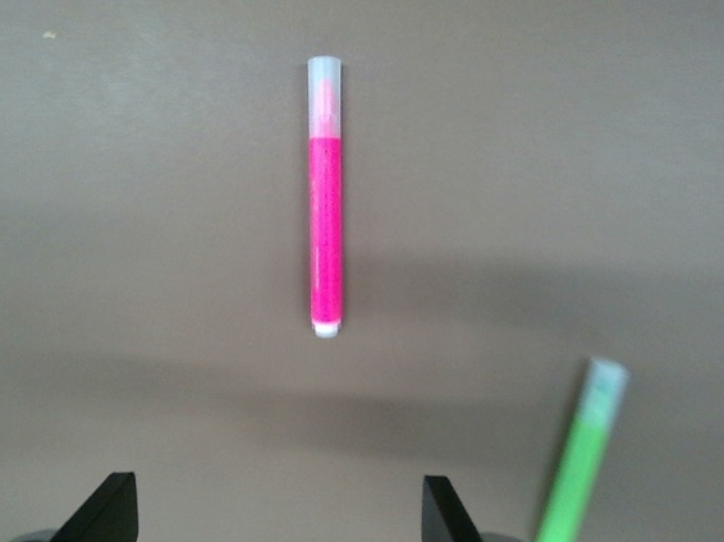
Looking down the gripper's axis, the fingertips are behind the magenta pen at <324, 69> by 3.3 inches.
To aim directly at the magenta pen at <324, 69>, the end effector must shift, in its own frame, up.
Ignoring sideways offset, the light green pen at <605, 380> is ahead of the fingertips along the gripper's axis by 4.0 inches.
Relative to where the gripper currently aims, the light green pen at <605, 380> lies 6.6 inches to the right and 0.4 inches up.
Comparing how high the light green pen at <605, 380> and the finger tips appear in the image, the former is higher.
